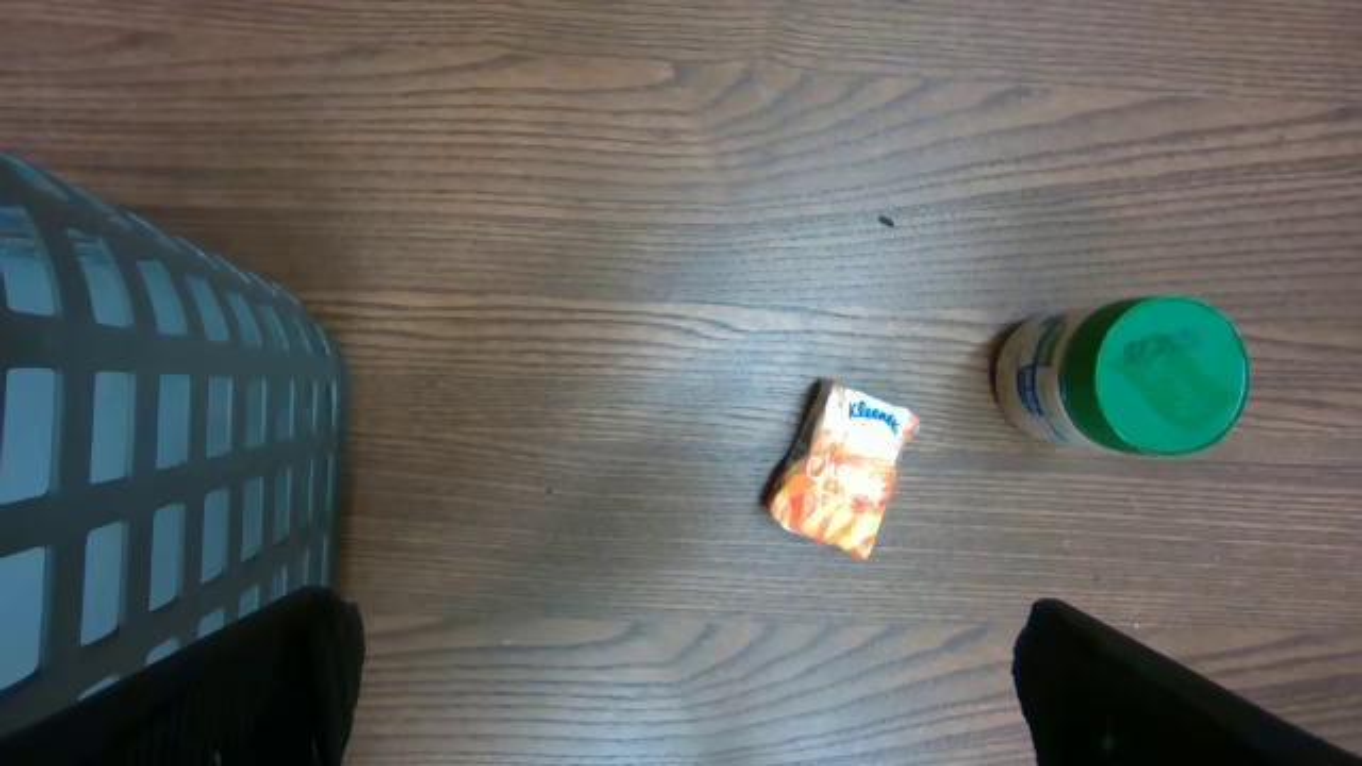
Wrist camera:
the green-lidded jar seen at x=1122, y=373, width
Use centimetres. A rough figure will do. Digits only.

6

